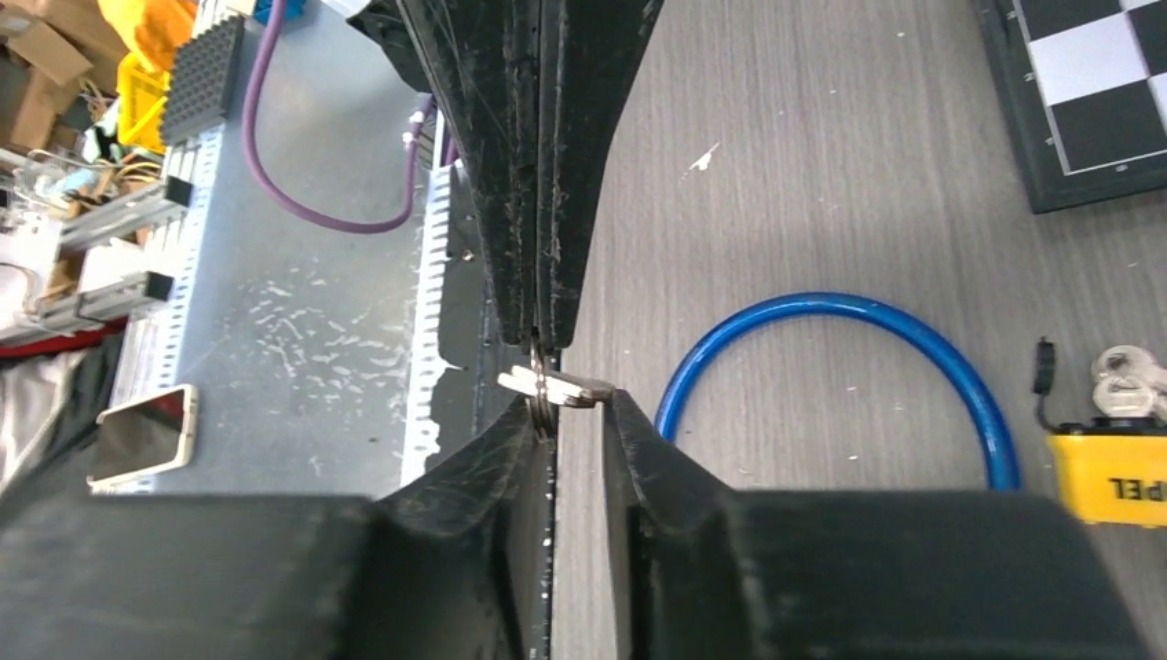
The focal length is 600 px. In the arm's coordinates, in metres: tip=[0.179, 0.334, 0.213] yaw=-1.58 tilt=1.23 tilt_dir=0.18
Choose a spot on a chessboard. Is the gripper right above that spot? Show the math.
Chessboard: at (1075, 48)
Spot straight below the gripper: (751, 463)
Error right in the image ≈ 0.168 m
Error up in the image ≈ 0.180 m
Image right, in the arm's axes = (cos(yaw), sin(yaw)) = (cos(-1.58), sin(-1.58)) = (-0.009, -1.000)
Image up, in the arm's axes = (-sin(yaw), cos(yaw)) = (1.000, -0.009)
Move = error right · image right + error up · image up = 0.168 · (-0.009, -1.000) + 0.180 · (1.000, -0.009) = (0.178, -0.170) m
Goal = tip + move = (0.179, 0.334) + (0.178, -0.170) = (0.357, 0.164) m
Length of the move = √(0.178² + (-0.170)²) = 0.246 m
Lined up (within 0.02 m)? 0.246 ≥ 0.02, so no
